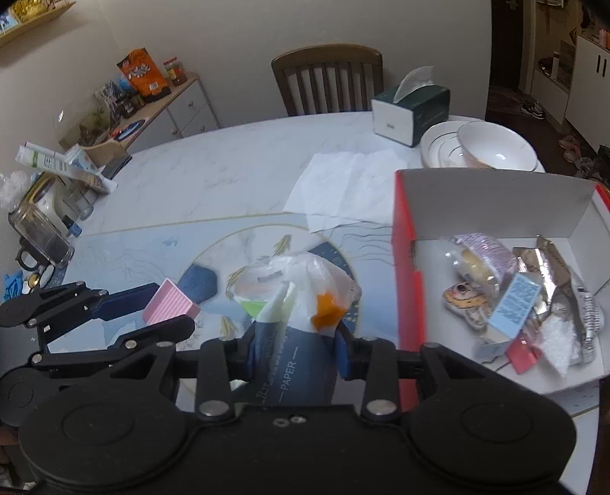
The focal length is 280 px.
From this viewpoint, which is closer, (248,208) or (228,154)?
(248,208)

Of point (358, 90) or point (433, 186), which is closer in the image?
point (433, 186)

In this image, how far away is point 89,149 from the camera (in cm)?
67.7

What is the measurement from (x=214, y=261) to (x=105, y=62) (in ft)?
4.041

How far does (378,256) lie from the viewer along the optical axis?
1.062 feet

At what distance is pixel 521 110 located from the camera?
1.667 meters

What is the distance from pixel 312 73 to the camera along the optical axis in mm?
988

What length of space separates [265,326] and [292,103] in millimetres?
1223

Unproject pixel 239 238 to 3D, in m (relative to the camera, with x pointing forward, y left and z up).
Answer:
(0.391, 0.083, 0.030)

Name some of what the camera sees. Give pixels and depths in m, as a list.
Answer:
- wooden chair (328, 78): 0.995 m
- red-sided cardboard box (406, 244): 0.216 m
- tissue box (410, 110): 0.373 m
- bowl (492, 147): 0.297 m

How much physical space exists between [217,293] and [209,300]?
0.50 inches

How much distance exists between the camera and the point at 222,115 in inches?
47.80

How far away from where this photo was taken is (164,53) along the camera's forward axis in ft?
3.022

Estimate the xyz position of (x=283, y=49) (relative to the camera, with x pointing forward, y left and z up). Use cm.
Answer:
(91.6, 6.6, 85.1)

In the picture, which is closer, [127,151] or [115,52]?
[127,151]

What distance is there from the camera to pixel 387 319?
27.8 cm

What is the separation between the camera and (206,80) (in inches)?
41.52

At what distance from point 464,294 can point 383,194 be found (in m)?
0.188
